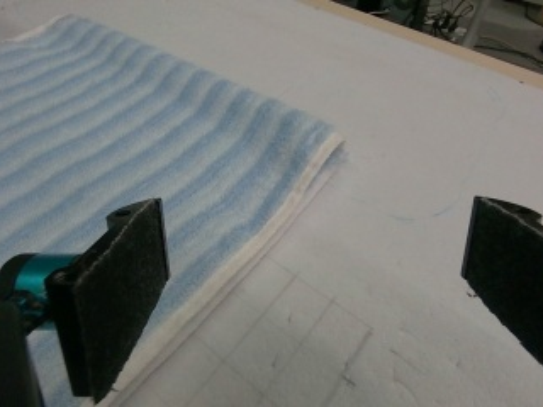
The spot at column 409, row 121 vs the spot at column 83, row 212, which is nearer the lens? The closer one is the spot at column 83, row 212.
I'd like the distance from the camera to the spot at column 99, row 95. It's about 24.8 cm away.
How far away from the viewer does the spot at column 442, row 24 sit? Approximately 183.6 cm.
Which one is deeper in the image, the spot at column 44, row 226 or the spot at column 83, row 53? The more distant is the spot at column 83, row 53.
the depth at the spot at column 314, row 173? That's 20.2 cm.
Tell me the distance between the spot at column 409, row 121 and the spot at column 83, row 212. Just about 20.8 cm.
